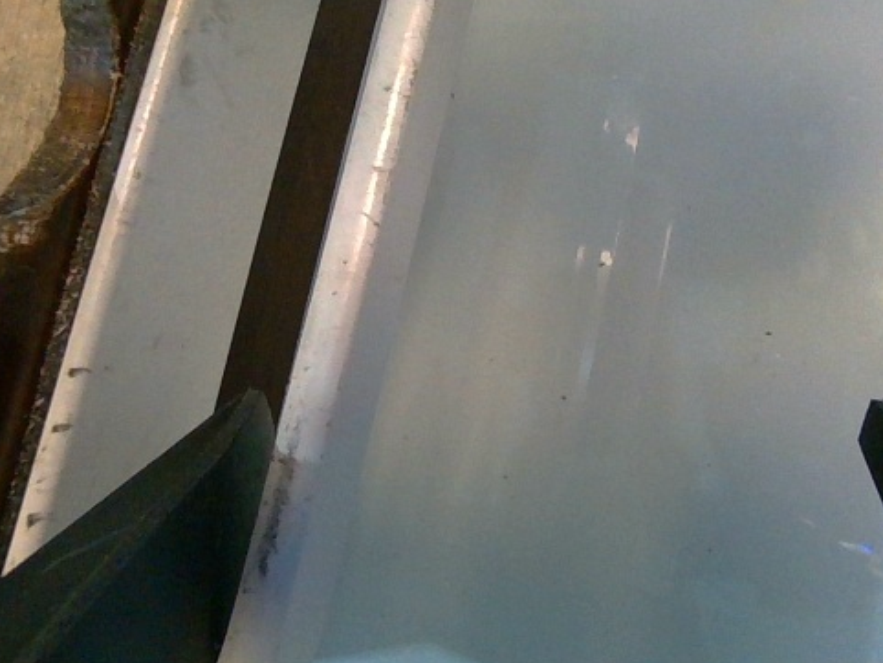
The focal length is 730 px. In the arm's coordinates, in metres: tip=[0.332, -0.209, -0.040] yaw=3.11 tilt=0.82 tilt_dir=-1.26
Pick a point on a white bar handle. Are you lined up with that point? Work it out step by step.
White bar handle: at (380, 244)
Going straight down, the gripper lands at: (668, 440)
Offset right in the picture ≈ -0.016 m
Offset up in the picture ≈ 0.020 m
Picture right, in the arm's axes = (cos(yaw), sin(yaw)) = (cos(3.11), sin(3.11)) = (-1.000, 0.032)
Picture up, in the arm's axes = (-sin(yaw), cos(yaw)) = (-0.032, -1.000)
Move = offset right × picture right + offset up × picture up = -0.016 × (-1.000, 0.032) + 0.020 × (-0.032, -1.000) = (0.015, -0.021) m
New position = tip + move = (0.332, -0.209) + (0.015, -0.021) = (0.347, -0.230) m
Distance to move = √(0.015² + (-0.021)²) = 0.026 m
Lined up (within 0.02 m)? 0.026 ≥ 0.02, so no
